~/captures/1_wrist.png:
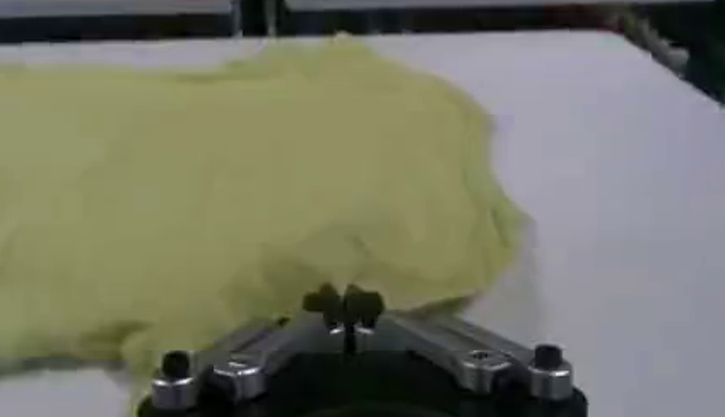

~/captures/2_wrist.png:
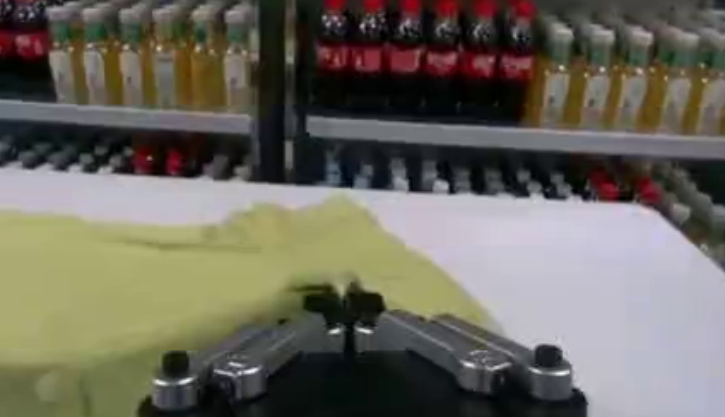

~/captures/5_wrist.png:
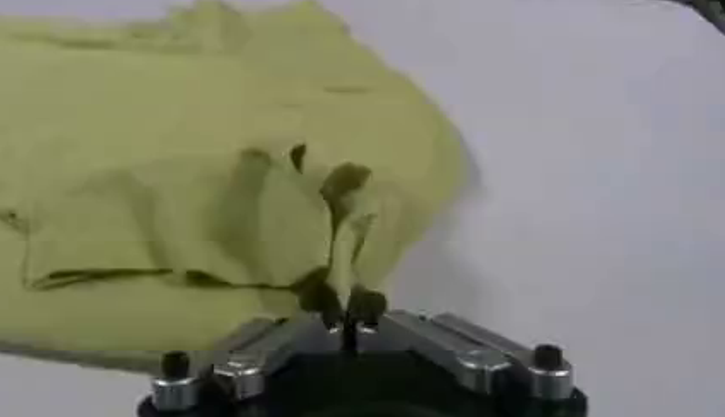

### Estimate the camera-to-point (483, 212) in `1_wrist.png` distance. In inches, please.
Looks like 15.6 inches.

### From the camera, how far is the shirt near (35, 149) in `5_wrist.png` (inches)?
The shirt near (35, 149) in `5_wrist.png` sits about 11.4 inches away.

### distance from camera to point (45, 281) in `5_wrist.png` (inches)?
The camera is 9.3 inches from point (45, 281) in `5_wrist.png`.

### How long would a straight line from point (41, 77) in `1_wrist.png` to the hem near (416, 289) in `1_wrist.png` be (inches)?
About 18.7 inches, straight-line.

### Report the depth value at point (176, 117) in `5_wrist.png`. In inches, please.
Around 13.3 inches.

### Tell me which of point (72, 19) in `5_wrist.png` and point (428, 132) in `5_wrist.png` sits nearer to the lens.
Point (428, 132) in `5_wrist.png` is closest.

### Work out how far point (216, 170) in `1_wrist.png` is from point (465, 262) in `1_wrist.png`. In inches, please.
The distance is about 8.1 inches.

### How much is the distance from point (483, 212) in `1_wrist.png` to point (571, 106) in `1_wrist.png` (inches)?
About 8.4 inches apart.

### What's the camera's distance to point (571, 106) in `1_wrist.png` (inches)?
It's roughly 21.4 inches from the lens.

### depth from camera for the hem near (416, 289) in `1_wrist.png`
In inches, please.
Estimated at 13.0 inches.

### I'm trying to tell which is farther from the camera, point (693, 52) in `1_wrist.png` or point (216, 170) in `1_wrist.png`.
Point (693, 52) in `1_wrist.png` sits farther back.

